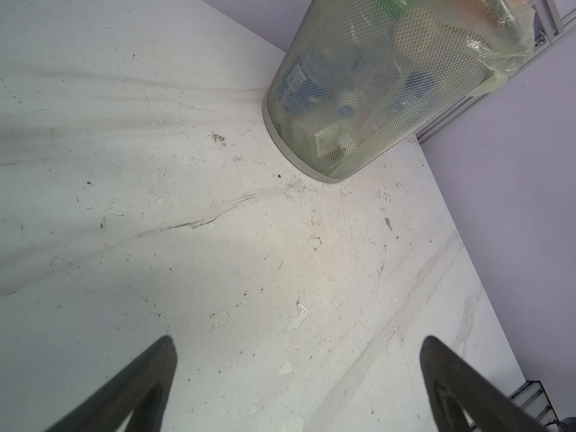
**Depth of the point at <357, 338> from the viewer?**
323 mm from the camera.

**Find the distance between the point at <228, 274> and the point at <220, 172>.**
About 124 mm, straight-line.

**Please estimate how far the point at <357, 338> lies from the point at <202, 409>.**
Roughly 200 mm in a straight line.

